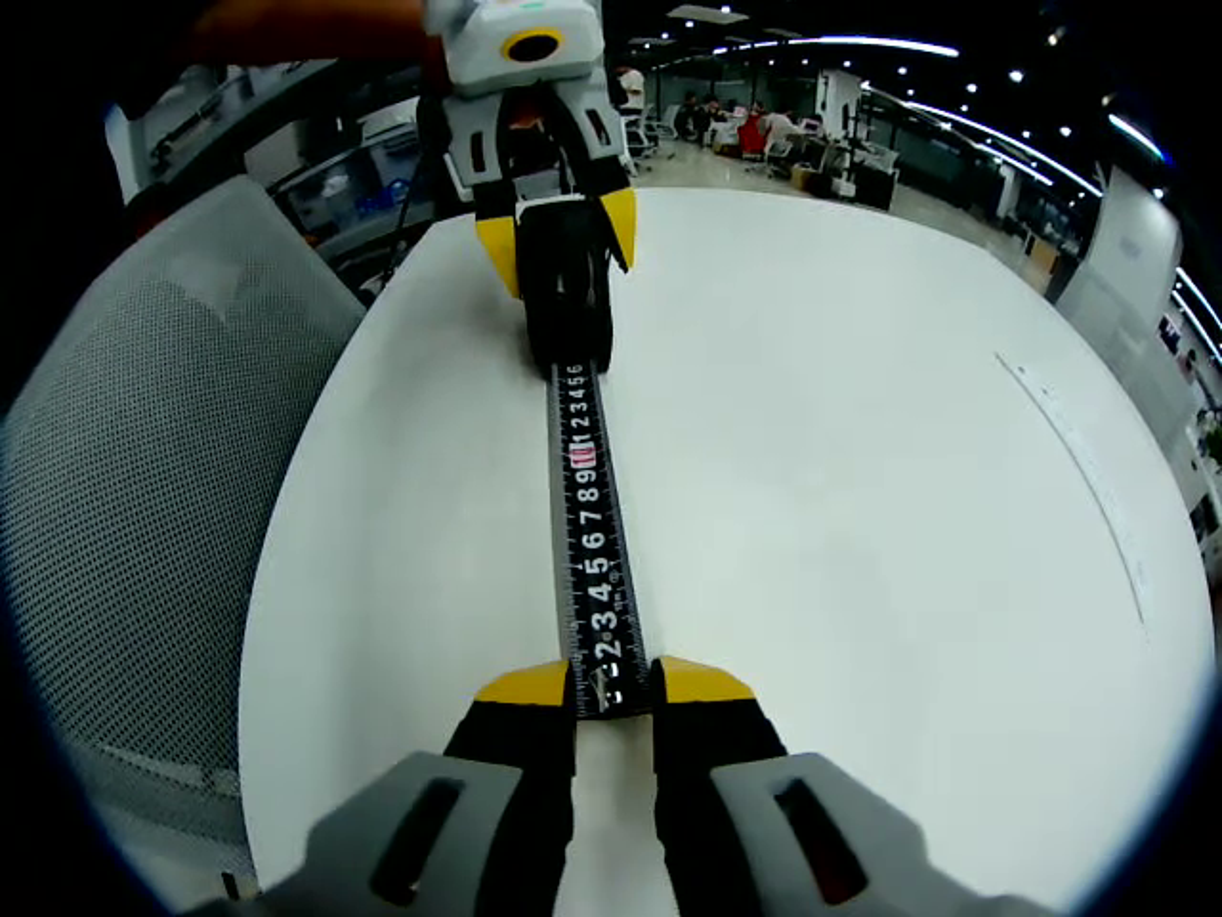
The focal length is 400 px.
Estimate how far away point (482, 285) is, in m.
0.304
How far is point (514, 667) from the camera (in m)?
0.127
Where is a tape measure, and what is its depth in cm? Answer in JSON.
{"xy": [608, 660], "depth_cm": 11.3}
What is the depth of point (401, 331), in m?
0.269
